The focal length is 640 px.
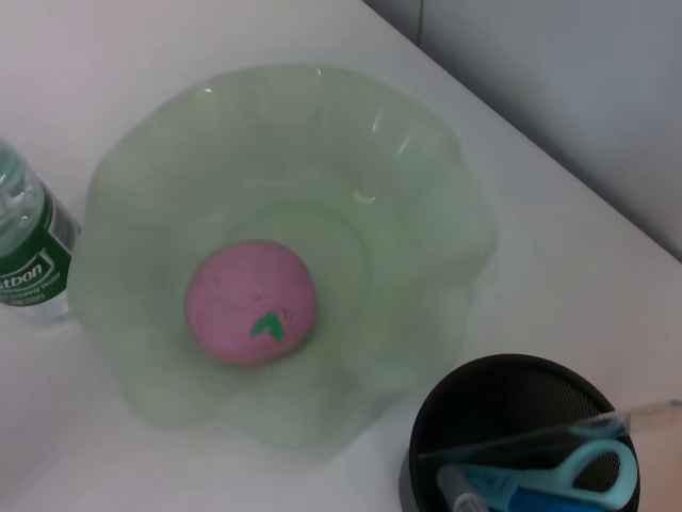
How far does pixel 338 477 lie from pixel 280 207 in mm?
160

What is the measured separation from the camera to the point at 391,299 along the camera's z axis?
1.197 feet

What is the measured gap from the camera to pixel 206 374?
35.3 centimetres

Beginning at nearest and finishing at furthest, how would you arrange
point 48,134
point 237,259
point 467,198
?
1. point 237,259
2. point 467,198
3. point 48,134

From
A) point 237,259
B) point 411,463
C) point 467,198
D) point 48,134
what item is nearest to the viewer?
point 411,463

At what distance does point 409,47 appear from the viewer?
0.446 meters

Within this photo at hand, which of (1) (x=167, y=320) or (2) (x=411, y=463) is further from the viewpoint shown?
(1) (x=167, y=320)

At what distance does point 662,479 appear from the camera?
1.075ft

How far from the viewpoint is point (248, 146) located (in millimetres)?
388

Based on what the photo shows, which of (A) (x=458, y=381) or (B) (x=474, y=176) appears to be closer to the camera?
(A) (x=458, y=381)

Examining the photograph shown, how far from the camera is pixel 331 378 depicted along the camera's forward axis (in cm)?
35.2

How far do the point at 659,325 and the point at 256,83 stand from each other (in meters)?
0.264

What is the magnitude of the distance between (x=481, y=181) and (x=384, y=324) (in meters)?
0.112

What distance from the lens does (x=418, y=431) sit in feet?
0.785

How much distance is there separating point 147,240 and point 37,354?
0.088m

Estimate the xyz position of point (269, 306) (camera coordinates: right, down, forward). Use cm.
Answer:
(-3.9, 2.4, 31.3)

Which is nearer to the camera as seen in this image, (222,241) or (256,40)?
(222,241)

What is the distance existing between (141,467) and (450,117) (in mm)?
278

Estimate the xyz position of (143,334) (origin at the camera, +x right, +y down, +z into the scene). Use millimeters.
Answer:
(-103, 38, 327)

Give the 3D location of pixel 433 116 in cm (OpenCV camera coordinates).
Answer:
(4.7, -7.9, 35.9)

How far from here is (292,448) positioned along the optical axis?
1.107 feet

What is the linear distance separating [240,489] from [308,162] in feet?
0.624

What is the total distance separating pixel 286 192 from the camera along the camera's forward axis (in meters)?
0.396
